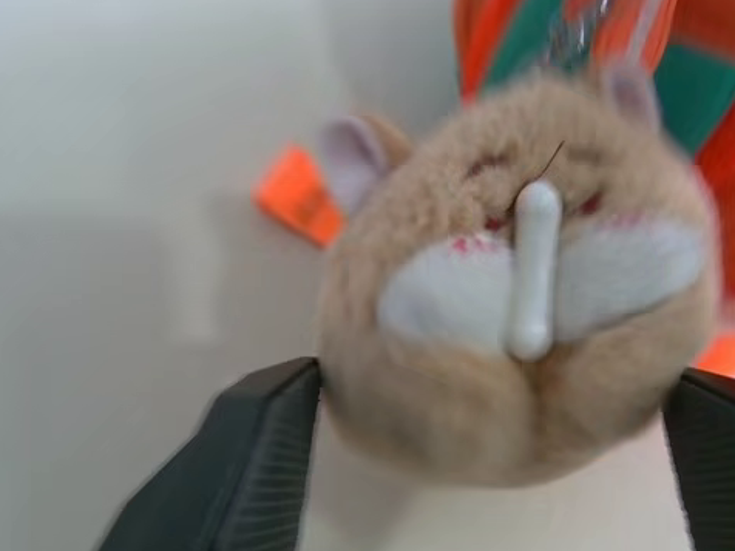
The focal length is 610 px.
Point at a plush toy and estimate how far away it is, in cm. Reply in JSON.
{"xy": [516, 315], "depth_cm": 8.9}
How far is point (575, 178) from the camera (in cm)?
9.5
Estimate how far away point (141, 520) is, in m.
0.061
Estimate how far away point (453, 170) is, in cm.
9.4
